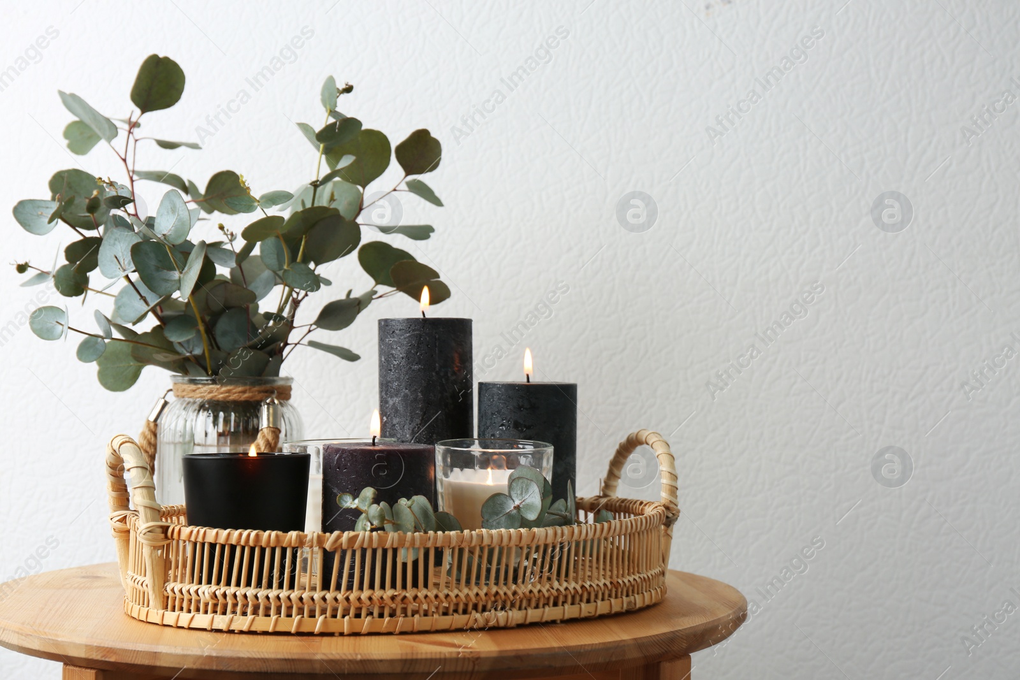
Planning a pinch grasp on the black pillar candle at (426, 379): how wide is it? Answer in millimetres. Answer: About 69 millimetres across.
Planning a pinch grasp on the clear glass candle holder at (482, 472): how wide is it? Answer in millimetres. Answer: About 85 millimetres across.
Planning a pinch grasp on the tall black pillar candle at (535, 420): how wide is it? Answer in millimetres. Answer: About 57 millimetres across.
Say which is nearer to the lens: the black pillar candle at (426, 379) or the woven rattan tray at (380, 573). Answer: The woven rattan tray is nearer.
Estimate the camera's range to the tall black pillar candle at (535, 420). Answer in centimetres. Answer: I'd say 92.9 centimetres.
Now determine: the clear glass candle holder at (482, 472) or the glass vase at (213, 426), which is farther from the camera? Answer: Probably the glass vase.
